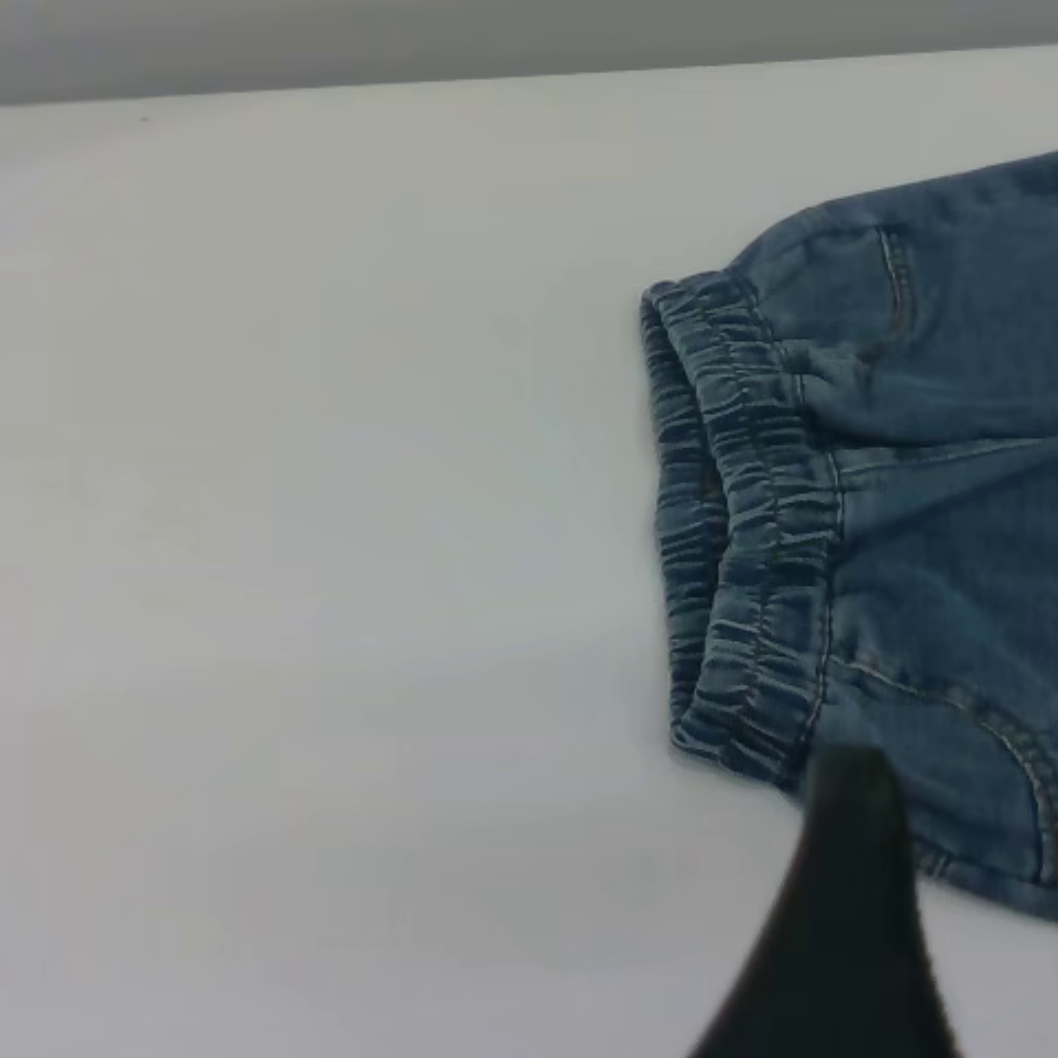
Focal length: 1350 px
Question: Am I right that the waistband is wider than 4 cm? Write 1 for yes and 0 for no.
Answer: 1

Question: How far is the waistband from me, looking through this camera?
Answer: About 49.3 cm

